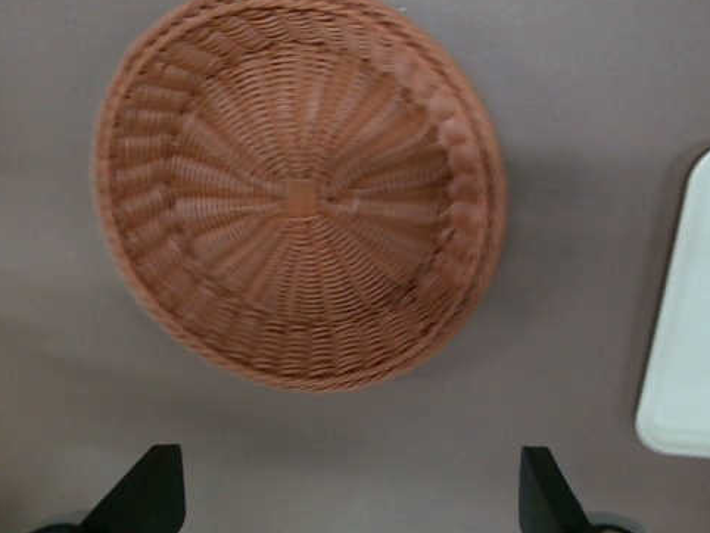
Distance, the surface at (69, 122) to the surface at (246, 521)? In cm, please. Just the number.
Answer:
40.8
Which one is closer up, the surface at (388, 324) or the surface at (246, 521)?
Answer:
surface at (388, 324)
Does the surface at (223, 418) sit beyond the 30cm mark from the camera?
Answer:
yes
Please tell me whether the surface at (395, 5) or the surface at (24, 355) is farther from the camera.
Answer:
surface at (24, 355)
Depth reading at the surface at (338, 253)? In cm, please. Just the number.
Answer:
45.5
